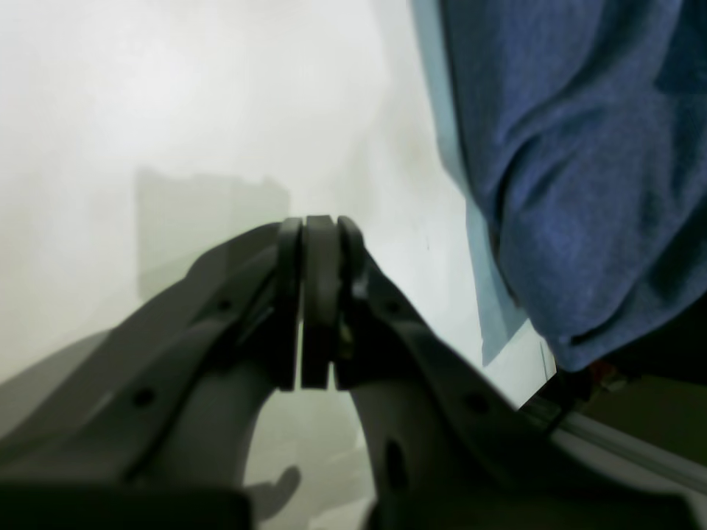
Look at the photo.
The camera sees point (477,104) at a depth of 6.3 inches.
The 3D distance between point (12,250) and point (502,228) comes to 7.1 inches.
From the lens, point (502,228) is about 7.5 inches away.
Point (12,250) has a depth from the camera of 3.2 inches.
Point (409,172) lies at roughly 5.9 inches from the camera.
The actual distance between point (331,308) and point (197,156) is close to 2.1 inches.
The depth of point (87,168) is 3.4 inches.
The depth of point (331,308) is 3.7 inches.
